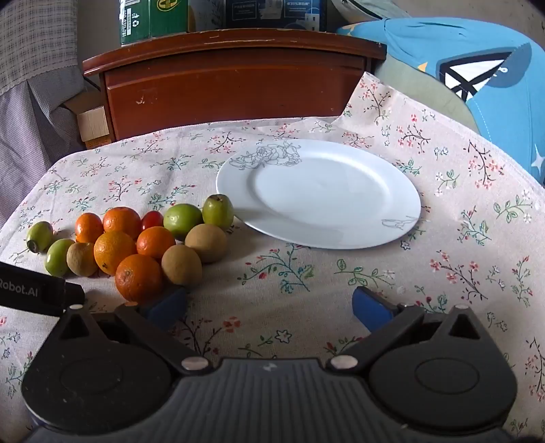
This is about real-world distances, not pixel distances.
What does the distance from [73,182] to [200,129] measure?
8.51 inches

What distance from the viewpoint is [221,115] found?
378 millimetres

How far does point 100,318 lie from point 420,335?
116 mm

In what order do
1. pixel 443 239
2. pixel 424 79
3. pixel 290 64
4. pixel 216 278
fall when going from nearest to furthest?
pixel 216 278 → pixel 443 239 → pixel 424 79 → pixel 290 64

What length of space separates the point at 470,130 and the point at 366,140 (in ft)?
0.595

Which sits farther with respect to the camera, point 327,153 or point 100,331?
point 327,153

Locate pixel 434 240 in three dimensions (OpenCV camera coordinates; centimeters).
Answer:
(14.8, 0.9, 19.3)

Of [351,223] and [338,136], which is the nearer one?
[351,223]

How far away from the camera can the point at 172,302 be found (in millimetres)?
111

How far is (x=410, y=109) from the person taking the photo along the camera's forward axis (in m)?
0.268

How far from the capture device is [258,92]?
1.181ft

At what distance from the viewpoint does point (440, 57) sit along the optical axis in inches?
7.94

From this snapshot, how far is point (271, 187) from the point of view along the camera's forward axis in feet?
0.815

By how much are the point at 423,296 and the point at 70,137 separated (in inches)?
27.04

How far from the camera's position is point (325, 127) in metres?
0.372

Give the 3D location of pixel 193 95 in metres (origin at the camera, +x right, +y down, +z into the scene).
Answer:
(-0.118, -0.210, 0.346)

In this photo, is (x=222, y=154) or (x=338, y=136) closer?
(x=222, y=154)

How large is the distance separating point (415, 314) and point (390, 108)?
354 millimetres

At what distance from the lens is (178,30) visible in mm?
263

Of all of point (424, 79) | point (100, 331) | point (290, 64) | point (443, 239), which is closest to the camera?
point (100, 331)

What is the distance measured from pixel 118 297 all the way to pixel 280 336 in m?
0.113

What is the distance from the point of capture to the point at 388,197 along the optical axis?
23.4 centimetres

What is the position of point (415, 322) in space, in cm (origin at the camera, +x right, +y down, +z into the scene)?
(4.9, 3.1, 7.1)
